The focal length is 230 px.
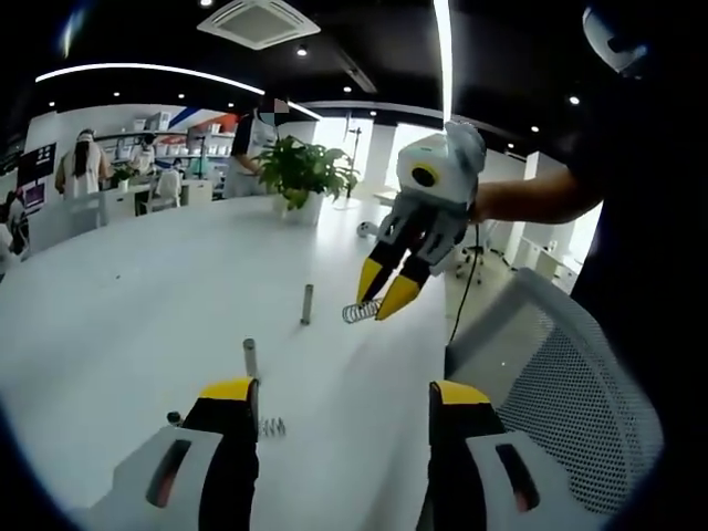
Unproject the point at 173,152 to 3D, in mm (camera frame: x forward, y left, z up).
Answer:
(3050, 3372, 2326)

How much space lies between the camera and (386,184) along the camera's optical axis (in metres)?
4.945

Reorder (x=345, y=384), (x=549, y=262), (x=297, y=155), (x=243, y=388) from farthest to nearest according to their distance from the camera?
1. (x=549, y=262)
2. (x=297, y=155)
3. (x=345, y=384)
4. (x=243, y=388)

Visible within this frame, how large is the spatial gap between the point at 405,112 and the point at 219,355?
5744mm

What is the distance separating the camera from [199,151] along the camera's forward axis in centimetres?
311.8

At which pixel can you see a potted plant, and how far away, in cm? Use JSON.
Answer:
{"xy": [301, 170], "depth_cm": 73.1}

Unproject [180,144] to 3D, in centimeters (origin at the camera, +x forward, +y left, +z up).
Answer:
(316.0, 331.3, 254.2)

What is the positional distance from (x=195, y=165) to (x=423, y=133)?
15.278 ft

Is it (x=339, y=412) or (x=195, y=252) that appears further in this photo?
(x=195, y=252)

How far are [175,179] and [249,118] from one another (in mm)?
1404

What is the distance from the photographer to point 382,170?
4.856 metres

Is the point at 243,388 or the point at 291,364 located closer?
the point at 243,388

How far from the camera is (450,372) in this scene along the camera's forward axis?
0.988 feet

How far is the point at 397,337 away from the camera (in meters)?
0.327

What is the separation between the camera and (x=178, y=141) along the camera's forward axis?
3.105 metres

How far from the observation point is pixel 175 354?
0.684 ft

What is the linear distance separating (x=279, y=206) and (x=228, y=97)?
209.63 inches

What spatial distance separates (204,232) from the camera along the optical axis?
616 millimetres
